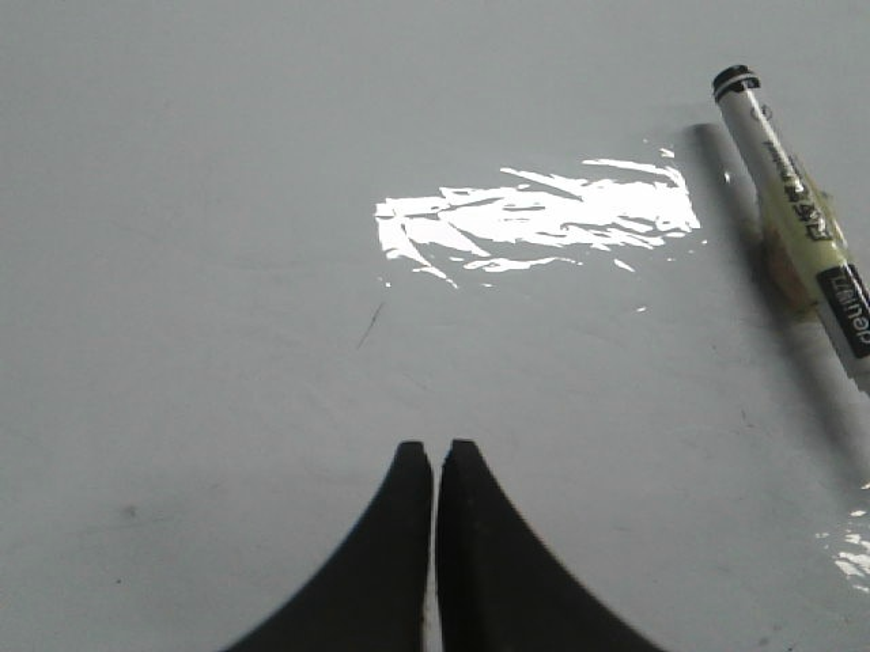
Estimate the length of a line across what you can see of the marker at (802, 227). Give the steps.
Real size ≈ 1.7 cm
Opposite edges: (781, 239), (832, 212)
Size in the image = √((832 - 781)² + (239 - 212)²) = 58 px
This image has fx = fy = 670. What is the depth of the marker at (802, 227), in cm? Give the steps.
Distance from the camera = focal length × real size / size in the image = 670 × 1.7 / 58 = 19.6 cm
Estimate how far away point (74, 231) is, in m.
0.21
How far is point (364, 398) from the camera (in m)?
0.20
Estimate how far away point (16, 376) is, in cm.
19.4
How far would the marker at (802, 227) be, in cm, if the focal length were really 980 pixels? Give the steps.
Distance from the camera = focal length × real size / size in the image = 980 × 1.7 / 58 = 28.7 cm
